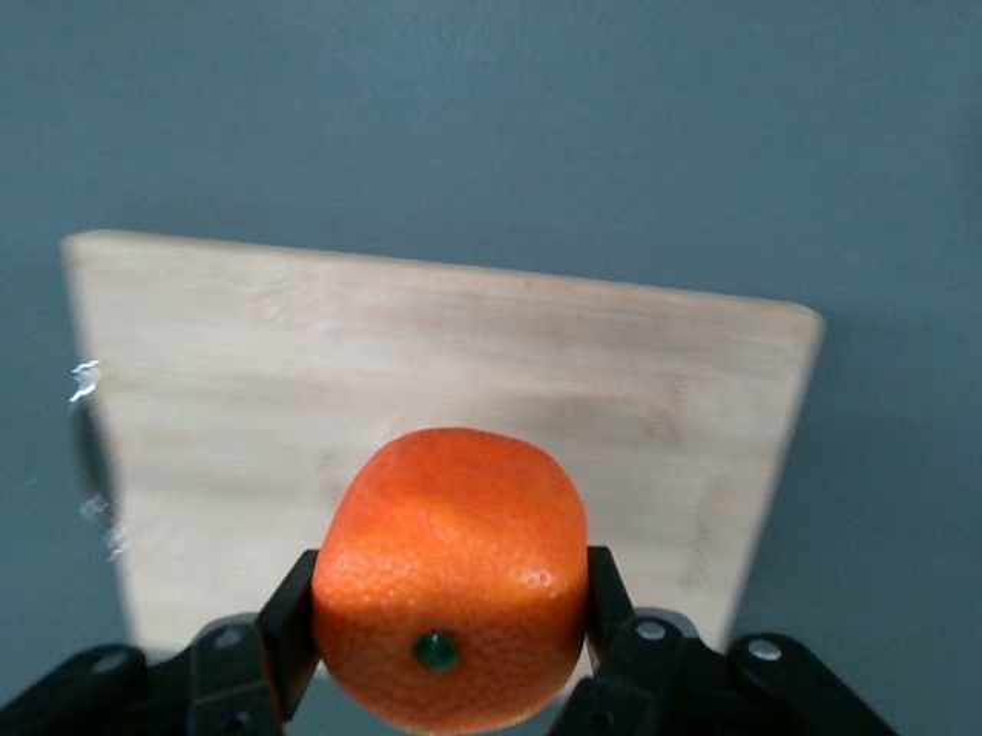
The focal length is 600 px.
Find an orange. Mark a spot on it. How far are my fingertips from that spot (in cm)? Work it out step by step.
Where the fingertips would meet: pixel (458, 599), depth ≈ 16.4 cm
Orange: pixel (448, 586), depth ≈ 12.1 cm
Forward = object depth - fingertip depth = 12.1 - 16.4 = -4.3 cm
Right of the fingertips ≈ 0.1 cm
Down from the fingertips ≈ -1.9 cm
Distance = √(forward² + right² + down²) = √((-4.3)² + 0.1² + (-1.9)²) = 4.7 cm
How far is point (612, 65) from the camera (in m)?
0.238
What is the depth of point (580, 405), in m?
0.276
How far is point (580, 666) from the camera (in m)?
0.252
